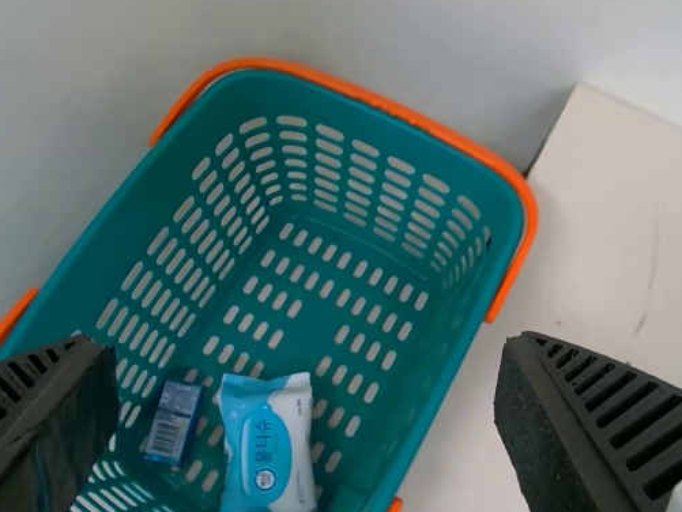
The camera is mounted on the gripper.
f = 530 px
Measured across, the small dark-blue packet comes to 3.6 centimeters.
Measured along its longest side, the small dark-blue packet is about 7.5 centimeters.
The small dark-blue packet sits 49.0 centimeters from the camera.
